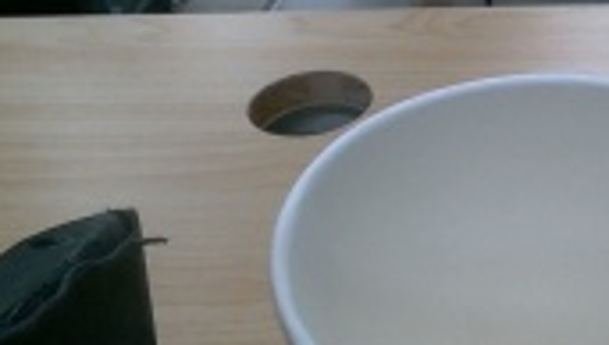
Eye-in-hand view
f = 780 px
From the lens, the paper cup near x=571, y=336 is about 15.6 centimetres away.
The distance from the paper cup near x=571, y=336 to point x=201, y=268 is 12.7 centimetres.
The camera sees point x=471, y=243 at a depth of 14.6 centimetres.
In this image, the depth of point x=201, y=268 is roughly 24.9 centimetres.
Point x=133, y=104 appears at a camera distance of 33.8 centimetres.
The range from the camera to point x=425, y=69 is 32.6 centimetres.
